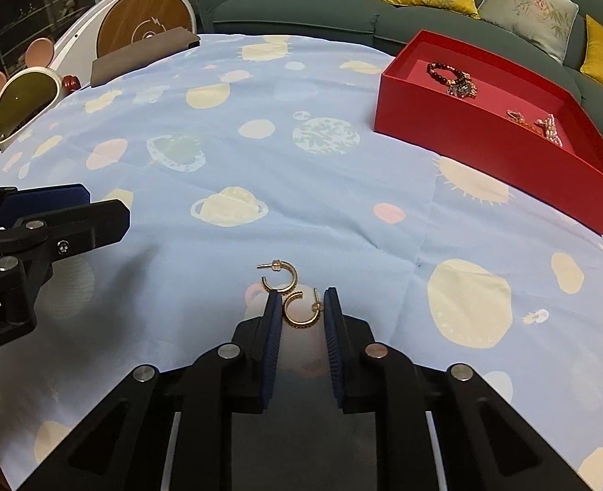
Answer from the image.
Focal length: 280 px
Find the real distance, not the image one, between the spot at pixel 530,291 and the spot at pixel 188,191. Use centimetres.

22.1 centimetres

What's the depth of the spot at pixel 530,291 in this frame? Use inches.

4.9 inches

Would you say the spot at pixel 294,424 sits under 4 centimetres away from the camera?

Nope

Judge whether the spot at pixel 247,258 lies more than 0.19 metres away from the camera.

Nope

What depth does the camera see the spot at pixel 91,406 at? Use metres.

0.094 metres

